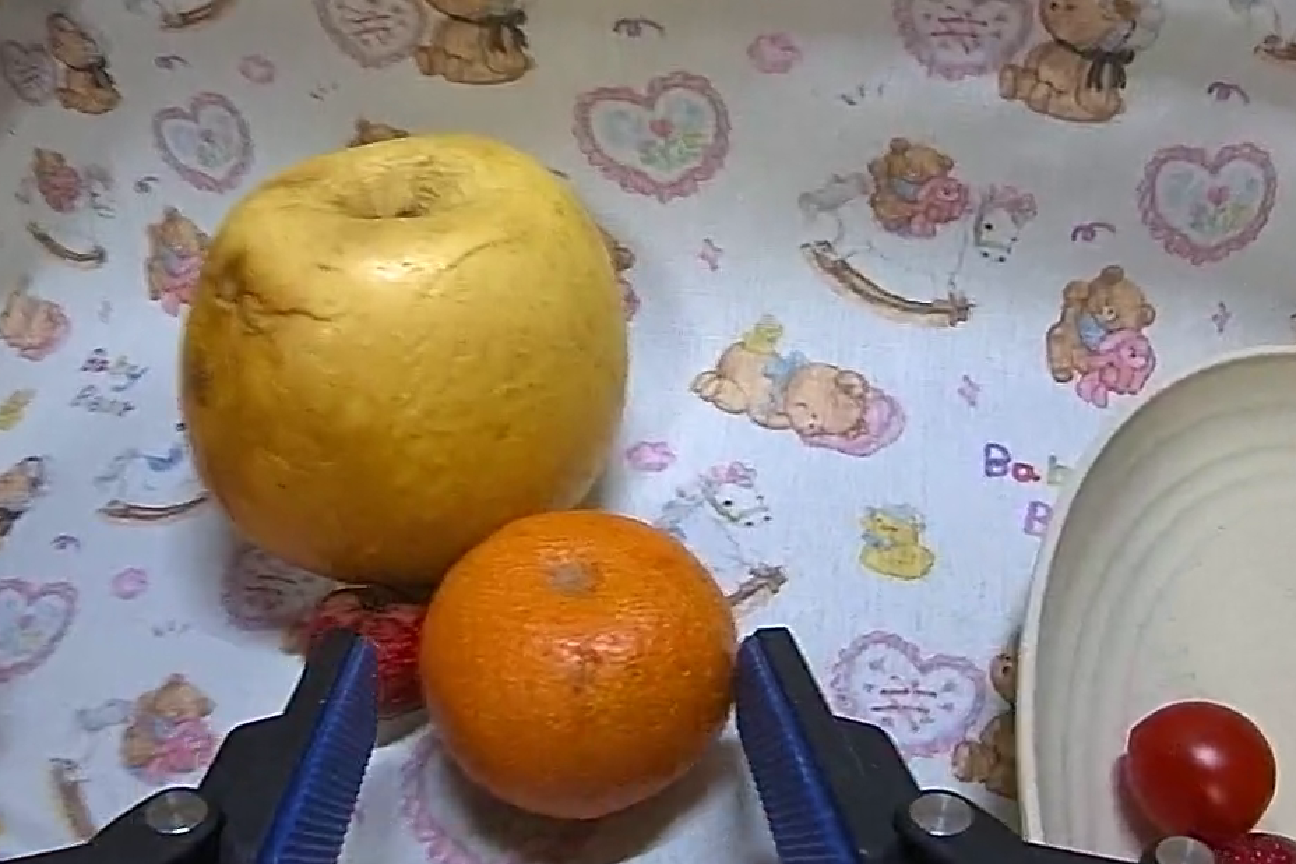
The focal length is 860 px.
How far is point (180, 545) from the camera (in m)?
0.192
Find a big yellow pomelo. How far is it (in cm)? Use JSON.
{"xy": [405, 355], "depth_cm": 13.0}
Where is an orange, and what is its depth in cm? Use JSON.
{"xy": [576, 660], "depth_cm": 11.3}
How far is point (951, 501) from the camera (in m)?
0.169
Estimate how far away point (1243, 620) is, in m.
0.127
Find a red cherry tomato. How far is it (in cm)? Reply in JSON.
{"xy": [1200, 766], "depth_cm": 9.7}
